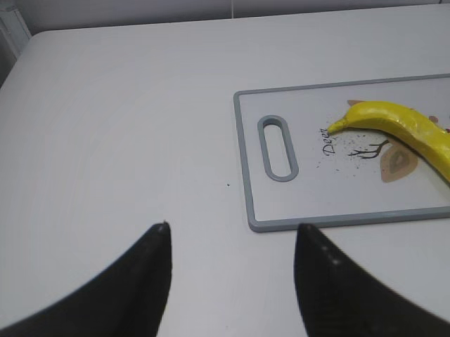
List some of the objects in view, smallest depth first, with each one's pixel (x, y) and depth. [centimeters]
1. white cutting board: [332, 187], 39.8 cm
2. yellow banana: [410, 126], 41.4 cm

